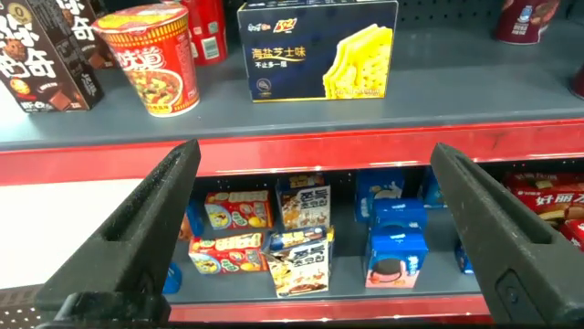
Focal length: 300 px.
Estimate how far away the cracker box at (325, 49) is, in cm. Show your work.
Real span ≈ 15.6 cm
Opposite edges: (244, 52), (391, 47)
Span in pixels = √((391 - 244)² + (52 - 47)²) = 147 px
Depth = focal length · real span / span in pixels = 300 · 15.6 / 147 = 31.8 cm
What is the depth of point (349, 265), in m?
0.64
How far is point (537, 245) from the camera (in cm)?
7.3
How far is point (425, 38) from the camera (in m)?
0.49
